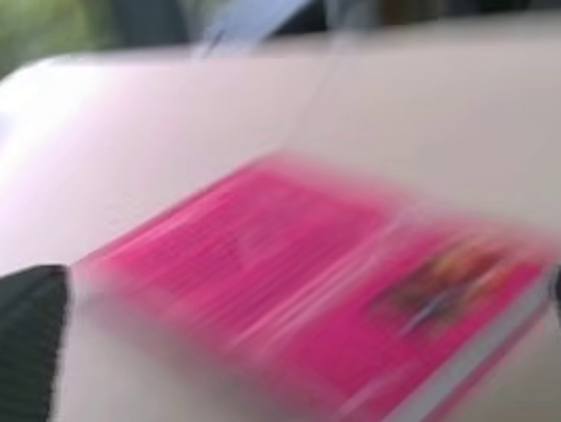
Question: From where this photo was taken, how far away is the spot at pixel (434, 352)?
Answer: Estimated at 14.5 inches.

Question: How far is the spot at pixel (434, 352) from the spot at pixel (338, 320)?
Answer: Estimated: 2.0 inches.

Question: The spot at pixel (203, 383) vs the spot at pixel (303, 203): is the first one farther from the camera? (yes/no)
Answer: no

Question: What's nearer the camera in this picture, the spot at pixel (372, 393) or the spot at pixel (295, 303)?
Answer: The spot at pixel (372, 393) is in front.

Question: Depth estimate for the spot at pixel (338, 320), please.
Answer: Depth: 15.6 inches.

Question: How far from the camera would you say the spot at pixel (194, 255) is?
Answer: Roughly 18.5 inches.

